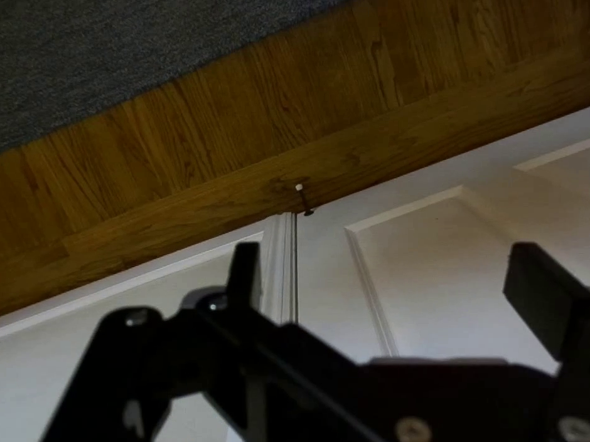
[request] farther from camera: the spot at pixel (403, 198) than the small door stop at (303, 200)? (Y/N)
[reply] N
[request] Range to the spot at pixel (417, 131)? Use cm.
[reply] About 112.2 cm from the camera.
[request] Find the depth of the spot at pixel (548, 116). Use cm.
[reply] Maybe 111.8 cm.
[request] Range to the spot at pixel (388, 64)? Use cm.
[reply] Around 107.3 cm.
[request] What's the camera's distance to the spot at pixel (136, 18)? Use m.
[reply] It's 1.024 m away.
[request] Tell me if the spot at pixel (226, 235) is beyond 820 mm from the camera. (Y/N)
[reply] Y
